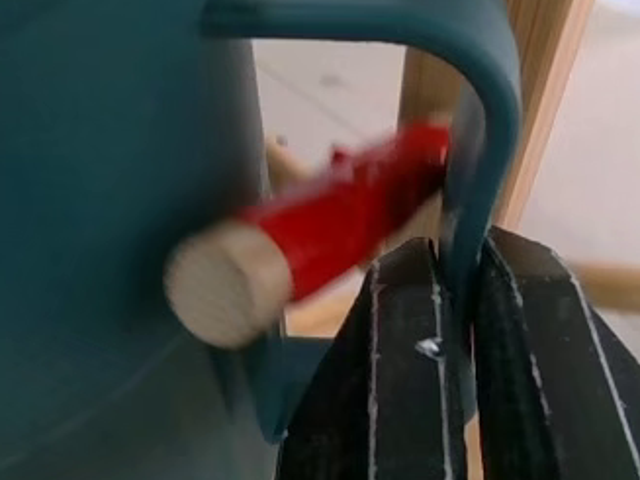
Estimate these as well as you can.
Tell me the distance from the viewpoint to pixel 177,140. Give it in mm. 76 mm.
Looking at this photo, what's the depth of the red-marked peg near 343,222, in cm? 8.1 cm.
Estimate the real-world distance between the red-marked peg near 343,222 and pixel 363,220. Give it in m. 0.003 m.
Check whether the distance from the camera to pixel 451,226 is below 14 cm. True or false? True.
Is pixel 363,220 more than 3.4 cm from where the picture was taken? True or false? True.
